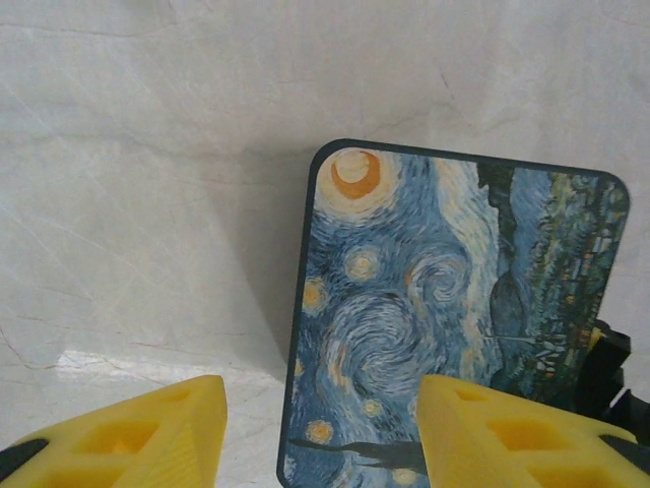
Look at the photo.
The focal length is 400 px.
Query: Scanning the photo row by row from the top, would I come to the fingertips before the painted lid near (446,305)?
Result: No.
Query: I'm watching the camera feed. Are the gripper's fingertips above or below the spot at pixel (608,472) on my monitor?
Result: In the frame, the gripper's fingertips are above the spot at pixel (608,472).
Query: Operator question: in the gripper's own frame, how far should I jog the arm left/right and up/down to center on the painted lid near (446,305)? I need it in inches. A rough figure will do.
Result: It's 2 inches right and 1 inch down.
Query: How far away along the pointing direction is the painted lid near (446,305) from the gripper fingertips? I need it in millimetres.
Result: 74 millimetres or so.
